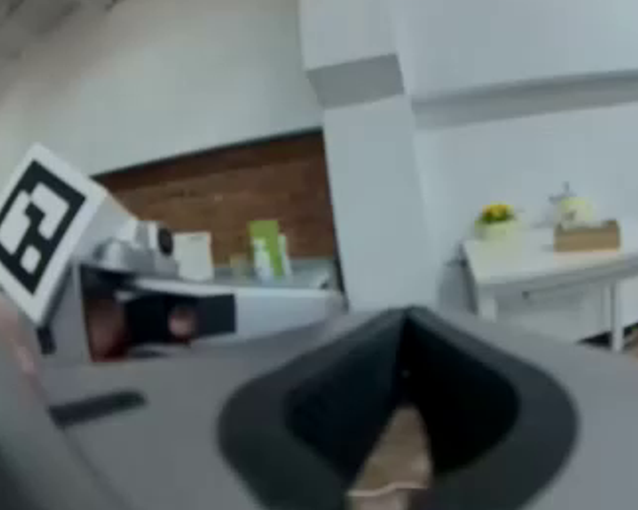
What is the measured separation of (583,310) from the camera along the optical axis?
47.43 inches

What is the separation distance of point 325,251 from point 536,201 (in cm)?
110.3

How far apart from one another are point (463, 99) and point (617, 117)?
0.834 m

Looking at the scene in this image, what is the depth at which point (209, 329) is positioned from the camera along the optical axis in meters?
0.135

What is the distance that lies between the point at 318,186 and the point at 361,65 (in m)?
0.669

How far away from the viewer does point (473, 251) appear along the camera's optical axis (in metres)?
1.104

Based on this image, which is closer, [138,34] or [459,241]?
[459,241]

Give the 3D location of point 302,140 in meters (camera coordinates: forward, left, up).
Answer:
(1.514, 0.107, 0.591)

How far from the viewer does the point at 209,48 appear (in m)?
1.472

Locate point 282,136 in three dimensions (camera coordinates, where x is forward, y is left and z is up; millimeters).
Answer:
(1471, 207, 591)

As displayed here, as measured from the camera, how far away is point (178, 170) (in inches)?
73.76

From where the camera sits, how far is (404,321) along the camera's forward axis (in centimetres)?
11.3

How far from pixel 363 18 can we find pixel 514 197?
1.087 m

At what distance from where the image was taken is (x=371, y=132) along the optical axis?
3.906ft

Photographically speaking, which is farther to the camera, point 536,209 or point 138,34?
point 138,34

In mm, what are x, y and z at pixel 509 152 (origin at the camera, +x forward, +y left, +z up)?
(1139, -883, 450)

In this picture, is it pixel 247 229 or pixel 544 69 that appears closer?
pixel 544 69

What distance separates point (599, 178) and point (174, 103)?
2.408 meters

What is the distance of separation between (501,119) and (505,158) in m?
0.197

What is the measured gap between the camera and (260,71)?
4.535 ft

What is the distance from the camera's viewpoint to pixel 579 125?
3.163 ft

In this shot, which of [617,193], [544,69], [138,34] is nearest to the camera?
[544,69]

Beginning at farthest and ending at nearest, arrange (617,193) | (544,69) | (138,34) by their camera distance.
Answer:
1. (138,34)
2. (617,193)
3. (544,69)
